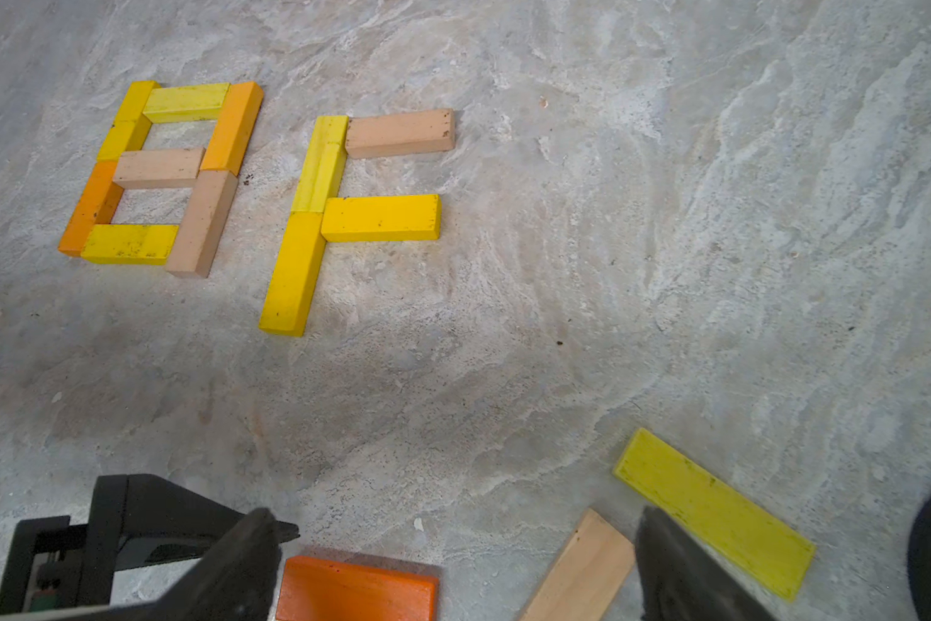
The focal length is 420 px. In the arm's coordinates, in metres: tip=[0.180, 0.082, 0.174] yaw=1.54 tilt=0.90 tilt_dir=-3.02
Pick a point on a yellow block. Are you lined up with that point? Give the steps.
Yellow block: at (755, 540)
Spot straight below the gripper: (505, 502)
Gap right in the image ≈ 0.124 m
Gap up in the image ≈ -0.013 m
Image right, in the arm's axes = (cos(yaw), sin(yaw)) = (cos(1.54), sin(1.54)) = (0.031, 1.000)
Image up, in the arm's axes = (-sin(yaw), cos(yaw)) = (-1.000, 0.031)
Move = gap right × image right + gap up × image up = 0.124 × (0.031, 1.000) + (-0.013) × (-1.000, 0.031) = (0.017, 0.124) m
Target = tip + move = (0.180, 0.082) + (0.017, 0.124) = (0.197, 0.206) m
Length of the move = √(0.017² + 0.124²) = 0.125 m
Lined up (within 0.02 m)? 0.125 ≥ 0.02, so no
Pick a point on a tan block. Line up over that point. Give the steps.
Tan block: at (420, 131)
Spot straight below the gripper: (505, 502)
Gap right in the image ≈ -0.058 m
Gap up in the image ≈ 0.251 m
Image right, in the arm's axes = (cos(yaw), sin(yaw)) = (cos(1.54), sin(1.54)) = (0.031, 1.000)
Image up, in the arm's axes = (-sin(yaw), cos(yaw)) = (-1.000, 0.031)
Move = gap right × image right + gap up × image up = -0.058 × (0.031, 1.000) + 0.251 × (-1.000, 0.031) = (-0.253, -0.050) m
Target = tip + move = (0.180, 0.082) + (-0.253, -0.050) = (-0.073, 0.032) m
Length of the move = √((-0.253)² + (-0.050)²) = 0.258 m
Lined up before moving (within 0.02 m)? 0.258 ≥ 0.02, so no
